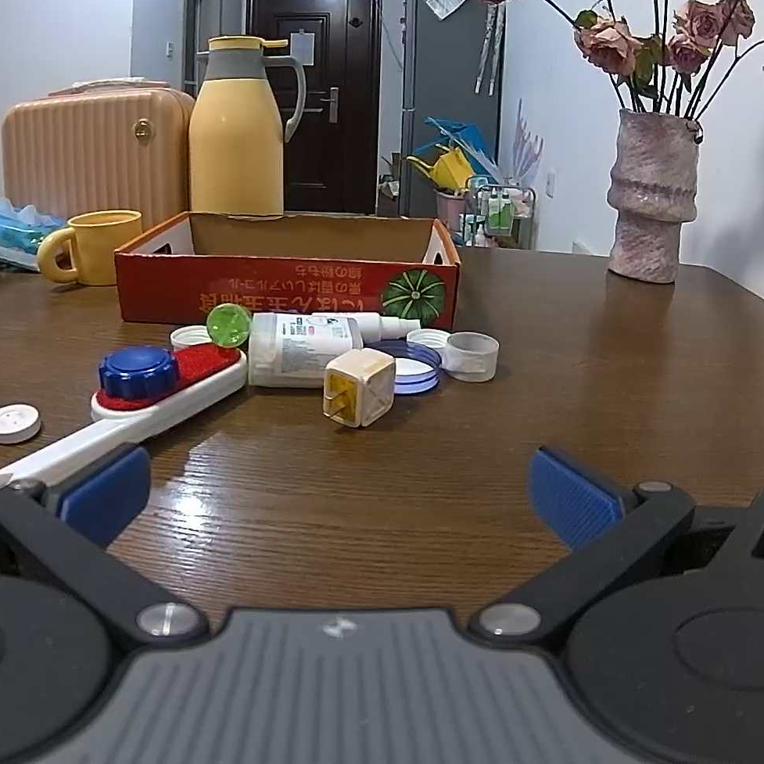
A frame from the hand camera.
> Would a right-to-left scan of this photo reach the white disc before the yellow-white cube at pixel column 360, row 389?
no
> Would pulling the blue cap at pixel column 138, row 370 to the right bring it closer to the centre of the photo?
yes
> After the wrist spins the camera 360 degrees about its viewing axis, where does the blue cap at pixel column 138, row 370 appear, left or right?
left
> If the gripper were lined up over the white bottle at pixel column 302, row 350 but meant to reach the white disc, which way should it shift in the image, left or right?
left
